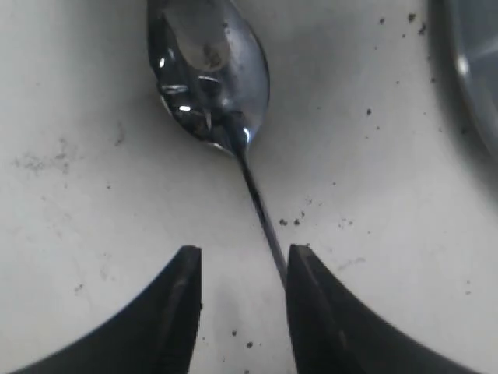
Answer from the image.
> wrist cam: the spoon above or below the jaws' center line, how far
Up by 63 millimetres
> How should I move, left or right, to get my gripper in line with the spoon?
Left
